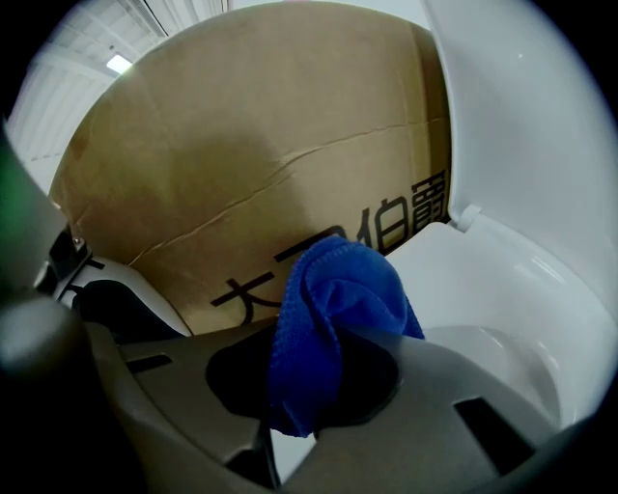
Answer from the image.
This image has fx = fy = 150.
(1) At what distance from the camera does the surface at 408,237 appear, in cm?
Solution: approximately 18.2 centimetres
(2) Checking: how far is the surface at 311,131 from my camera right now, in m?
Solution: approximately 0.093 metres
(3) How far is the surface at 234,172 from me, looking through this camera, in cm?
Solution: approximately 9.1 centimetres
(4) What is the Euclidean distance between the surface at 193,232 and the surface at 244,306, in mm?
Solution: approximately 98 millimetres
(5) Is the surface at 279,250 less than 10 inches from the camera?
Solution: yes
